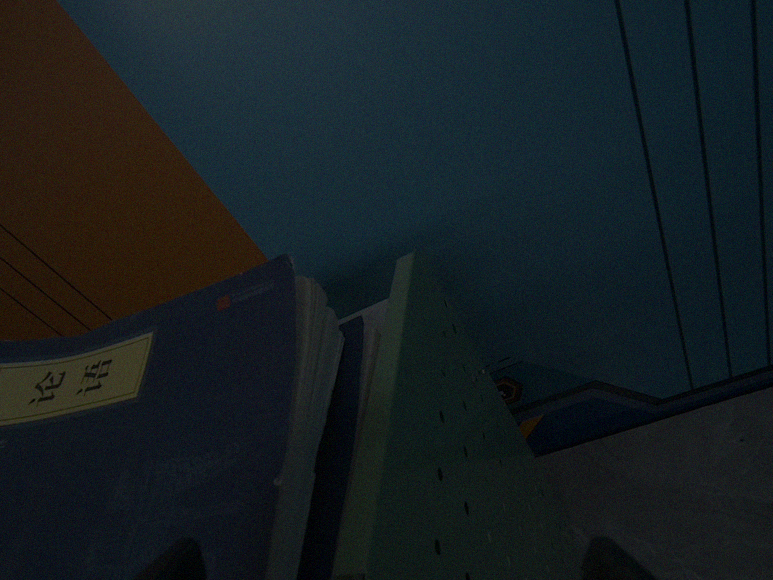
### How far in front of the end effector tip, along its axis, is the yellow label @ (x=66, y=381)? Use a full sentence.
Only counting the approach direction, the yellow label @ (x=66, y=381) is forward of the fingertip plane by 100 mm.

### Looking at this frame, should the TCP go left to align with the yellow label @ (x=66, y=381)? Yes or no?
yes

